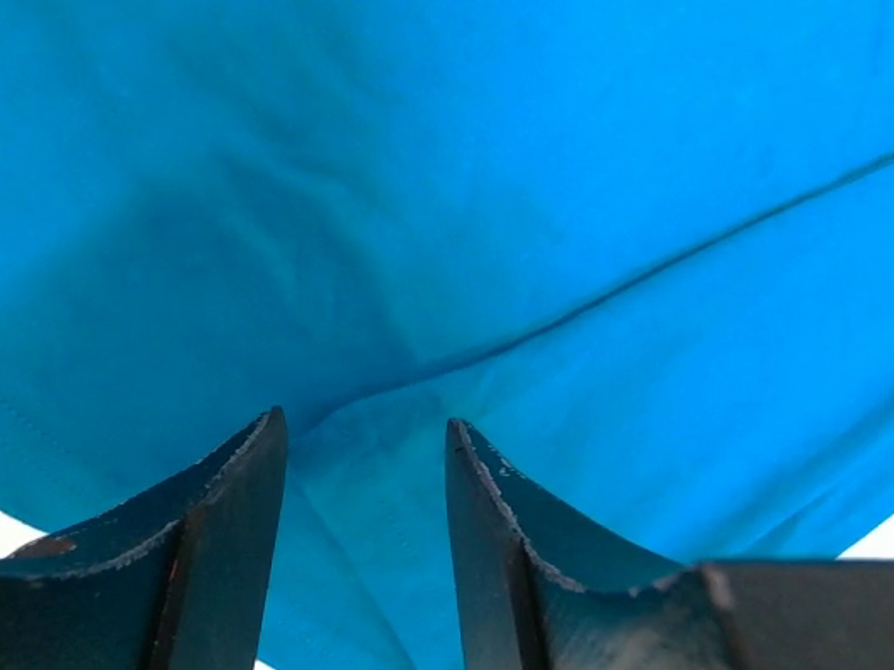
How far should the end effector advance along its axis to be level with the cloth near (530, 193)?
Estimated 53 mm.

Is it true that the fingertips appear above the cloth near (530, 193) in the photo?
No.

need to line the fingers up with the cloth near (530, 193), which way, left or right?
Pretty sure it's right.

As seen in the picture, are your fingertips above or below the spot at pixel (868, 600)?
The fingertips appear above the spot at pixel (868, 600) in the picture.

